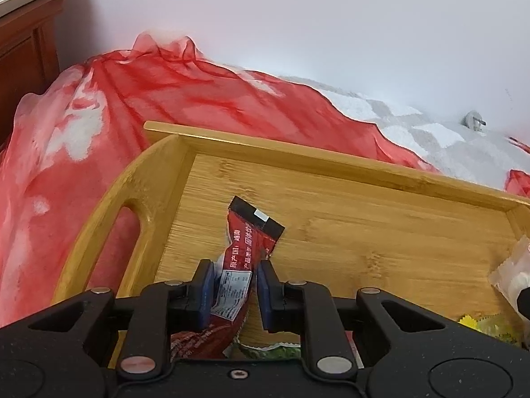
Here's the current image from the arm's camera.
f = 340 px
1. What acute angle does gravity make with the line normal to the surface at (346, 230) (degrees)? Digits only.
1
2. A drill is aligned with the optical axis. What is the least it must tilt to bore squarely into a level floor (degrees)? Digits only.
44
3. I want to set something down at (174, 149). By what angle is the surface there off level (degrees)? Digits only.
47
